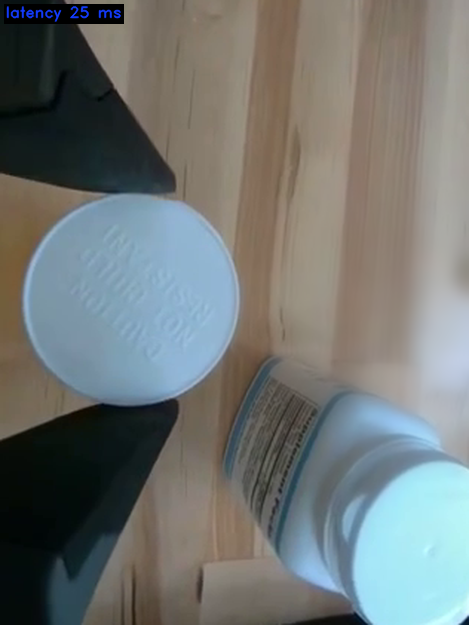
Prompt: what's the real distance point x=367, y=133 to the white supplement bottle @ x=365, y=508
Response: 5.5in.

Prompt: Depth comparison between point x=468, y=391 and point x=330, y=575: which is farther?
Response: Point x=468, y=391.

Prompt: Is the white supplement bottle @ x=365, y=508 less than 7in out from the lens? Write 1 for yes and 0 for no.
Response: 1

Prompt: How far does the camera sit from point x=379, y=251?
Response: 7.5in.

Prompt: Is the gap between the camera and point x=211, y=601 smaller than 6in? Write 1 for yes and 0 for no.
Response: 0

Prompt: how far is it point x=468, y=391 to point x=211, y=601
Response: 5.2in.

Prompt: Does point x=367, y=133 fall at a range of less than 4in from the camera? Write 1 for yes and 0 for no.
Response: 0

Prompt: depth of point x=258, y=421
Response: 6.3in.

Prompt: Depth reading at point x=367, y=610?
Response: 4.1in.

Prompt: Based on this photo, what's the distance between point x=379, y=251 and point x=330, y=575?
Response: 4.7in.

